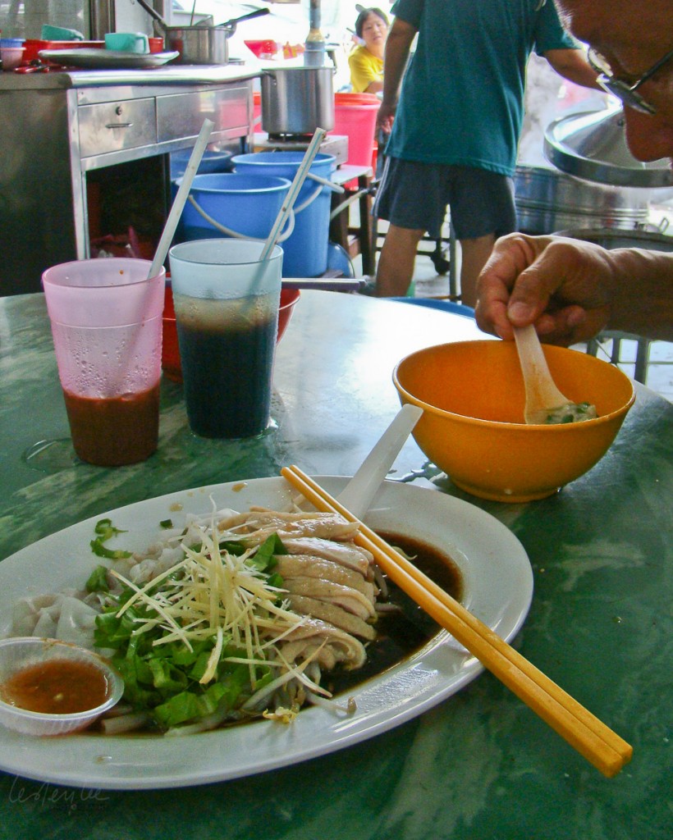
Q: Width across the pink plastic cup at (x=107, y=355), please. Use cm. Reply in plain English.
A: The pink plastic cup at (x=107, y=355) measures 7.0 centimeters across.
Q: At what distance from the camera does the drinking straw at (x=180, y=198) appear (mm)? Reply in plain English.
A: Relative to the camera, the drinking straw at (x=180, y=198) sits at a depth of 749 millimeters.
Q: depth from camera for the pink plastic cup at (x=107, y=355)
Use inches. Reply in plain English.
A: In this image, the depth of the pink plastic cup at (x=107, y=355) is roughly 30.8 inches.
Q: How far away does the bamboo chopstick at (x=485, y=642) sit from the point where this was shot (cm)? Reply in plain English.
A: The z-distance from the camera to the bamboo chopstick at (x=485, y=642) is 58.6 centimeters.
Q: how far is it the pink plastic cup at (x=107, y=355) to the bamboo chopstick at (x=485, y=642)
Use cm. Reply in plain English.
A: In the real scene, the pink plastic cup at (x=107, y=355) and the bamboo chopstick at (x=485, y=642) are separated by 33.9 centimeters, point to point.
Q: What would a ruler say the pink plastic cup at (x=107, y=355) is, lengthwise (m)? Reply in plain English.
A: The true length of the pink plastic cup at (x=107, y=355), not its pixel size, is 0.140 meters.
